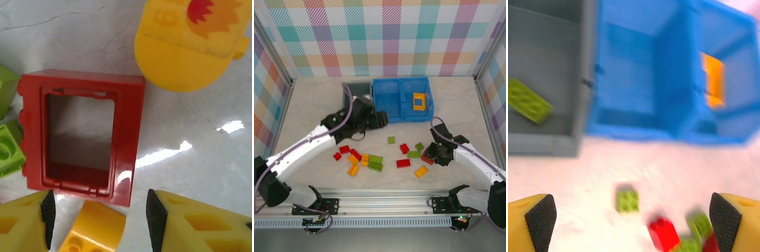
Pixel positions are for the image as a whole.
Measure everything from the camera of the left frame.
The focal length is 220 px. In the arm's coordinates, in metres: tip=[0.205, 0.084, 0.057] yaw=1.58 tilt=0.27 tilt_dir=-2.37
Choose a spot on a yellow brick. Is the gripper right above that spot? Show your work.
Yellow brick: pixel (91, 230)
Where the gripper would land: (106, 180)
Error right in the picture ≈ -0.012 m
Error up in the picture ≈ -0.047 m
Picture right, in the arm's axes = (cos(yaw), sin(yaw)) = (cos(1.58), sin(1.58)) = (-0.009, 1.000)
Picture up, in the arm's axes = (-sin(yaw), cos(yaw)) = (-1.000, -0.009)
Move = error right · picture right + error up · picture up = -0.012 · (-0.009, 1.000) + (-0.047) · (-1.000, -0.009) = (0.047, -0.012) m
Target = tip + move = (0.205, 0.084) + (0.047, -0.012) = (0.252, 0.072) m
Distance to move = √(0.047² + (-0.012)²) = 0.049 m
Lined up (within 0.02 m)? 0.049 ≥ 0.02, so no
